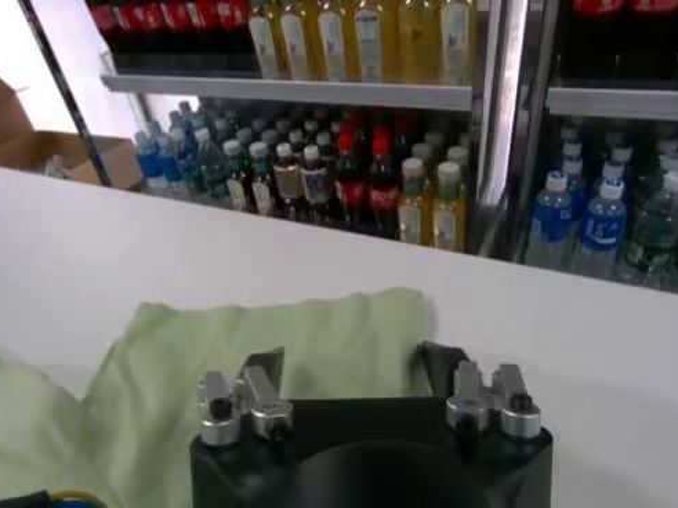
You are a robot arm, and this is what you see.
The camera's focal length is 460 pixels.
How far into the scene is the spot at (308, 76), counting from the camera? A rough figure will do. ~856 mm
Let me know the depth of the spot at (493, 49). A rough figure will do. ~592 mm
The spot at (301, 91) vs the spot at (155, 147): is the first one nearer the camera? Yes
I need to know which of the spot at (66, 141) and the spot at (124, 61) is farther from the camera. The spot at (66, 141)
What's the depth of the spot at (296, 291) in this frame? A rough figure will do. ~277 mm
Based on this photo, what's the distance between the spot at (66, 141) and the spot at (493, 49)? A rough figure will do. ~2385 mm
